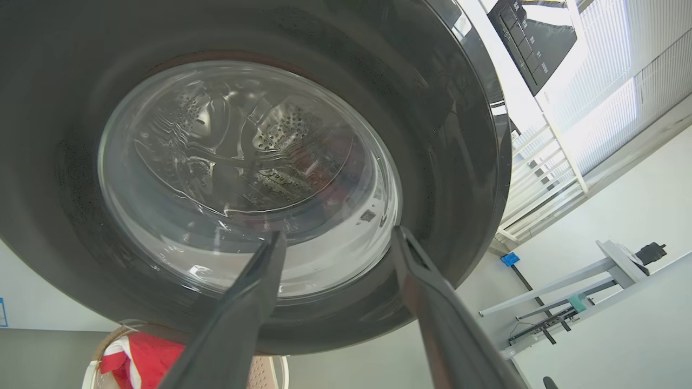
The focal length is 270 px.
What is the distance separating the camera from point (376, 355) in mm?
778

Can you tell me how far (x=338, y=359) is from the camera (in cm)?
68.8

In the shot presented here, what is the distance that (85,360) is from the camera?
39.2 centimetres

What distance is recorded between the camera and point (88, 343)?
16.03 inches

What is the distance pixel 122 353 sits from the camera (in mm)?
338

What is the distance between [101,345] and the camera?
33.3 centimetres

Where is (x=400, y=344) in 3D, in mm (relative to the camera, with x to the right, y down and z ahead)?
(185, 528, 873)

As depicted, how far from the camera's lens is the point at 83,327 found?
404 millimetres

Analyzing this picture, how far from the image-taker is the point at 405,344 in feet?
2.92

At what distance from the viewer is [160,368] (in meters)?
0.35

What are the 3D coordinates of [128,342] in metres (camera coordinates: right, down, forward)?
(-0.288, 0.208, 0.339)
